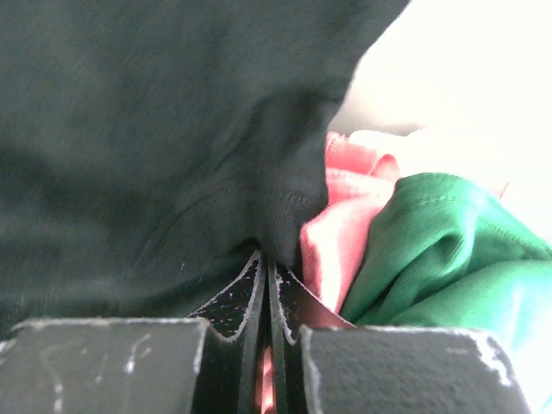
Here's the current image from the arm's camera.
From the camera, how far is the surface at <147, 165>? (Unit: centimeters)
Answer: 13.6 cm
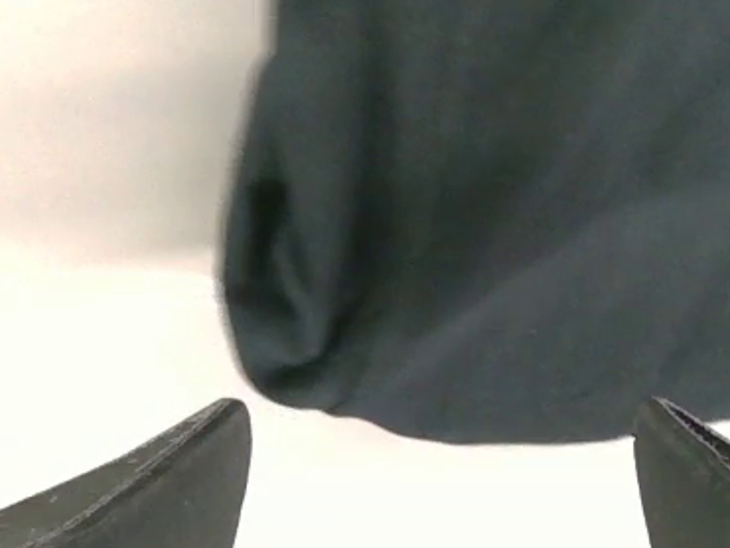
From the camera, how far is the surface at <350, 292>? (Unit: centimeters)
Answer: 18.4 cm
